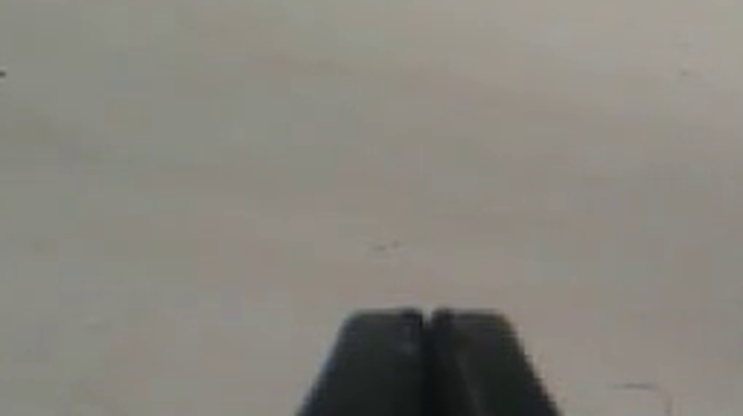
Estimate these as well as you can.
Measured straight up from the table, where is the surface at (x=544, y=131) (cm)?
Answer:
0.0 cm
